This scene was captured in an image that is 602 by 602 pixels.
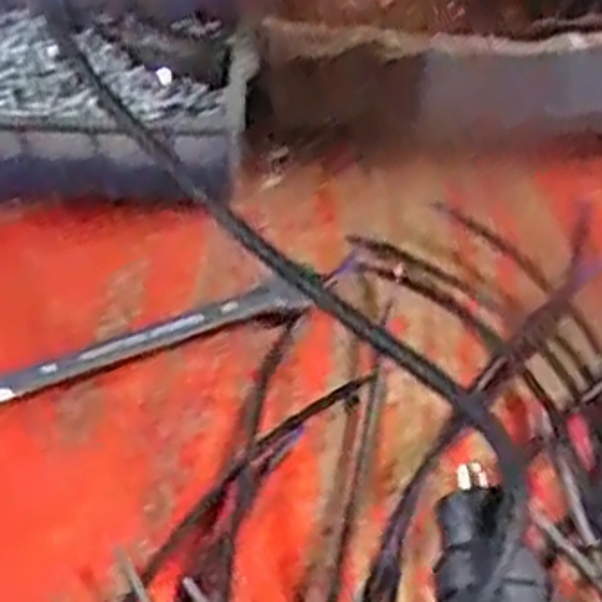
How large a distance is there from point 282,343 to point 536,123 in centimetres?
13.6

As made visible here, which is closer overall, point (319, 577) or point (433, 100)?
point (319, 577)

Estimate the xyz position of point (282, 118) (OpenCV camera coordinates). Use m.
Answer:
(-0.008, -0.074, 0.455)

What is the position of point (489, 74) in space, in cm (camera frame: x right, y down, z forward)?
(7.3, -8.7, 43.3)

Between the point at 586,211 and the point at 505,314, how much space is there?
0.057 meters

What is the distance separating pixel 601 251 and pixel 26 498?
0.785ft

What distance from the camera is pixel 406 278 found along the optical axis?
1.408 feet

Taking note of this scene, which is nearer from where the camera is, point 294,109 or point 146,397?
point 146,397

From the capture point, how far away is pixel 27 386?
419mm

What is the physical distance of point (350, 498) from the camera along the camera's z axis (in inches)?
15.33

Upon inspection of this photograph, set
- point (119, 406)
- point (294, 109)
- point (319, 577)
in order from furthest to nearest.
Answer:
point (294, 109) > point (119, 406) > point (319, 577)

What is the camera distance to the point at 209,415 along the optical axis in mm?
410

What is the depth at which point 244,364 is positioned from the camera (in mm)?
420

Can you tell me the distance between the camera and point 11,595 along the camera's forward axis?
37.6 cm

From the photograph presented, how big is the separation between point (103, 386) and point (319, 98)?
0.143 meters

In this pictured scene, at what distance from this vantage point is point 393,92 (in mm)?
441

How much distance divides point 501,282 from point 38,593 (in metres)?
0.210

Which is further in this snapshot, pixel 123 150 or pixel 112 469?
pixel 123 150

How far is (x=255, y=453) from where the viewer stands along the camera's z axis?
0.400 meters

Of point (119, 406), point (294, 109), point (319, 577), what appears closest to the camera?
point (319, 577)

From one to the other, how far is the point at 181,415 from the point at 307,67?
5.75 inches

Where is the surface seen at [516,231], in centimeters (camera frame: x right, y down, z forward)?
(8.7, -2.8, 44.9)

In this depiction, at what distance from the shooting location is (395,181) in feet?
1.516
